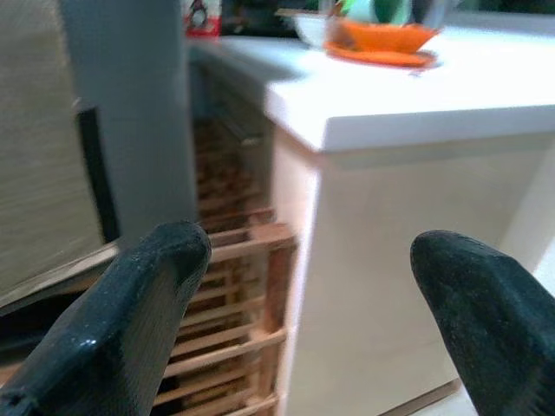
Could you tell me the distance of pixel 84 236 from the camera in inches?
11.33

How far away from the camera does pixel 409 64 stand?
566 millimetres

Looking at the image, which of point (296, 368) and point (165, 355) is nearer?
point (165, 355)

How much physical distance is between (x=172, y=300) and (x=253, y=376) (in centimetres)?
58.9

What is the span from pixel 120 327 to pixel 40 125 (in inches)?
8.93

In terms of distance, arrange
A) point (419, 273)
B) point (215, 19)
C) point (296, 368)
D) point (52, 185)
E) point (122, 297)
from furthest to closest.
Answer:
point (215, 19)
point (296, 368)
point (52, 185)
point (419, 273)
point (122, 297)

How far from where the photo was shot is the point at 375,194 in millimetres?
390

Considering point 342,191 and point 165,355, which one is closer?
point 165,355

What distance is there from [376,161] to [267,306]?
0.263 m

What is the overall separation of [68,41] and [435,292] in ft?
0.825

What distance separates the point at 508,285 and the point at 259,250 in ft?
1.188

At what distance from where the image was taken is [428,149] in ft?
1.241

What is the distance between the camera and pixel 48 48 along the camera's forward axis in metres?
0.214

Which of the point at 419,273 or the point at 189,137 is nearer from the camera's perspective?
the point at 419,273

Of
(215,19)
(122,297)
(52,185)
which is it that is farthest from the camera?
(215,19)

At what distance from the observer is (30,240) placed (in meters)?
0.265

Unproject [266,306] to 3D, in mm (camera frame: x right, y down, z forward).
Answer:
(-20, 141, 504)

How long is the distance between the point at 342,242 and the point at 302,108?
162 millimetres

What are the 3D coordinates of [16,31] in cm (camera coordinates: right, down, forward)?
(-15.2, -10.1, 20.2)

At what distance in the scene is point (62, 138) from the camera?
24.0 cm

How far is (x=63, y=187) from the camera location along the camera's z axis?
0.258 m

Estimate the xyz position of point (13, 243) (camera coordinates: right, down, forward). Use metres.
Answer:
(-0.197, 0.027, 0.259)

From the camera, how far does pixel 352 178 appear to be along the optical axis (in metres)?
0.363
